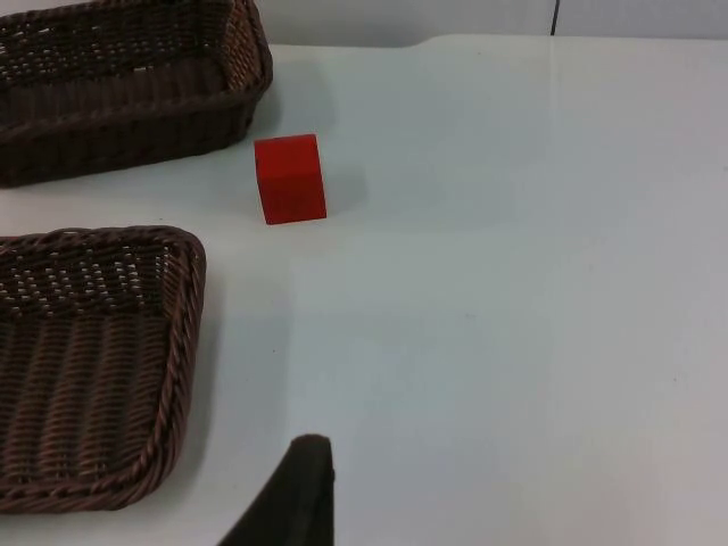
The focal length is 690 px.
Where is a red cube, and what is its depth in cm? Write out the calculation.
Position in the image: (287, 162)
Endpoints: (284, 138), (295, 220)
Apparent span = √((295 − 284)² + (220 − 138)²) = 83 px
Real span ≈ 6.5 cm
Depth = focal length × real span / apparent span = 690 × 6.5 / 83 = 54.0 cm
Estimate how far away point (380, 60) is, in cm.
70.4
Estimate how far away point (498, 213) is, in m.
0.554
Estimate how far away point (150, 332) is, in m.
0.477
